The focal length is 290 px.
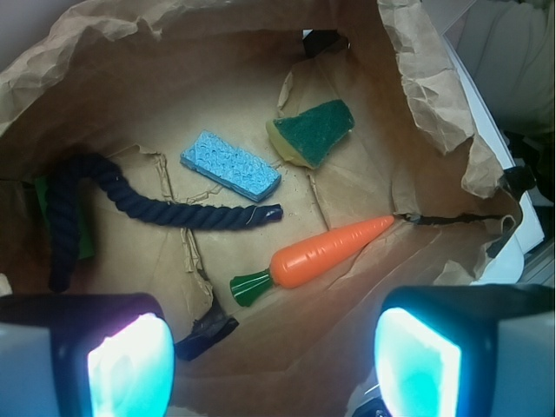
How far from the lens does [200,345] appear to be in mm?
202

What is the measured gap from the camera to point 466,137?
0.412 ft

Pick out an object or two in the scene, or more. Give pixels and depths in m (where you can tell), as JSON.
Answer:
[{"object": "carrot", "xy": [325, 253], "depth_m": 0.204}, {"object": "green sponge", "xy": [314, 130], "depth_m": 0.194}, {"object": "rope", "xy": [165, 208]}, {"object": "blue sponge", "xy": [231, 163], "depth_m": 0.206}]

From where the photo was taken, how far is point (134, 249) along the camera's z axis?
0.215 m

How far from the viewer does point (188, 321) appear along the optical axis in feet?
0.688

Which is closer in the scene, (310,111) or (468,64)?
(310,111)

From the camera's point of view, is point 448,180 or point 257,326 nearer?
point 448,180

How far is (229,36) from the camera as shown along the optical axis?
0.198 m

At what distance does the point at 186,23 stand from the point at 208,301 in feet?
0.554

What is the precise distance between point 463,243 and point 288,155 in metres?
0.123

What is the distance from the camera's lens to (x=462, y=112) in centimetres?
12.5

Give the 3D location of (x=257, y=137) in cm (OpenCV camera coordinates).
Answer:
(-0.5, -6.0, 22.7)

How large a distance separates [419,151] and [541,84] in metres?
0.307

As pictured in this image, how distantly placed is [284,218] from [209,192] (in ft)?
0.202

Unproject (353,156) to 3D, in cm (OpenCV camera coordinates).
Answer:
(7.2, -4.5, 23.0)

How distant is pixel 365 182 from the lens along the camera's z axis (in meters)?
0.228

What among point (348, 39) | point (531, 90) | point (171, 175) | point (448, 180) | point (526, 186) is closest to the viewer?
point (526, 186)

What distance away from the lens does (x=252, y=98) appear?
0.228 meters
